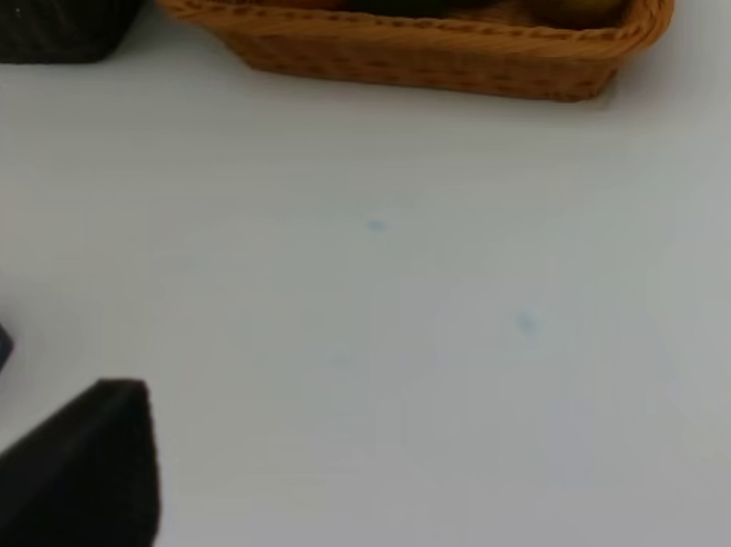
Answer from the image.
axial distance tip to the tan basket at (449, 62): 17 inches
